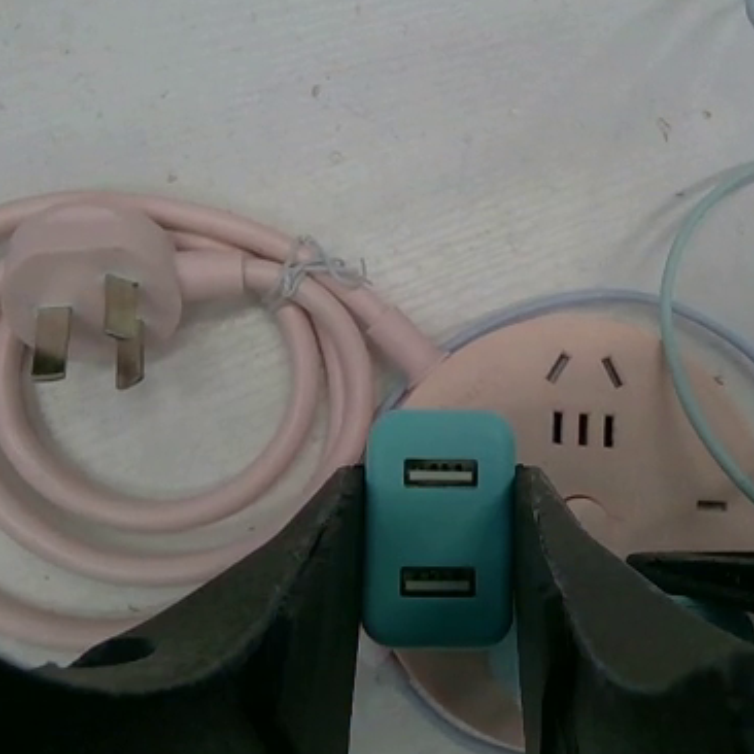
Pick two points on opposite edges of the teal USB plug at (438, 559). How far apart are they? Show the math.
Real size ≈ 3.9 cm
Endpoints: (437, 648), (441, 411)
Size in the image = √((441 - 437)² + (648 - 411)²) = 237 px
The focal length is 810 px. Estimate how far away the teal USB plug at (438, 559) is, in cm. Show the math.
Distance from the camera = focal length · real size / size in the image = 810 · 3.9 / 237 = 13.3 cm
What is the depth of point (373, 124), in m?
0.218
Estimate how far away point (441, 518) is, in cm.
13.4
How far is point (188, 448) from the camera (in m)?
0.197
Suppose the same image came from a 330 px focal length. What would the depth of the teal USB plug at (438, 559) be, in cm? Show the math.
Distance from the camera = focal length · real size / size in the image = 330 · 3.9 / 237 = 5.4 cm
